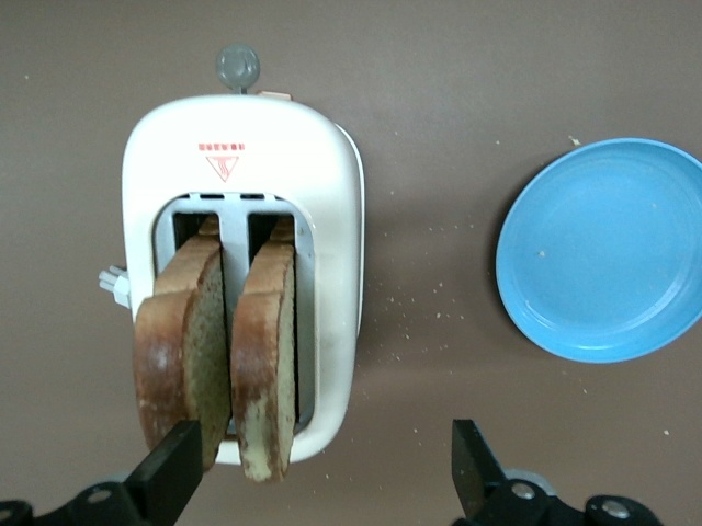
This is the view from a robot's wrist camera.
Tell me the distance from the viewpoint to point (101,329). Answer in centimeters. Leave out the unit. 41.7
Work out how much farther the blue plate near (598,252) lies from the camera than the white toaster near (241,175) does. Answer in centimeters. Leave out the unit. 16.2
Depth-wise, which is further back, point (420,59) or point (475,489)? point (420,59)
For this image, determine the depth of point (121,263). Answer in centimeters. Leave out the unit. 40.0
